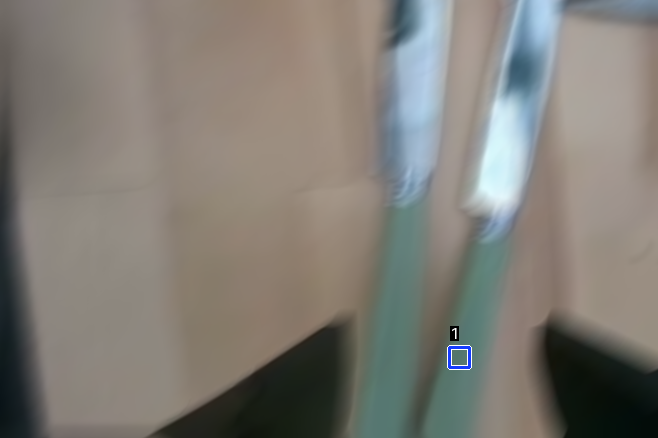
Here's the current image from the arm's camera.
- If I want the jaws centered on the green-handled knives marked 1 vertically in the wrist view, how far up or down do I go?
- Around 1.3 in down, I think.
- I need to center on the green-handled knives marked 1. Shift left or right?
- Easy: right.
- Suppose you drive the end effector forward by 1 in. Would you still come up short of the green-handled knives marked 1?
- yes
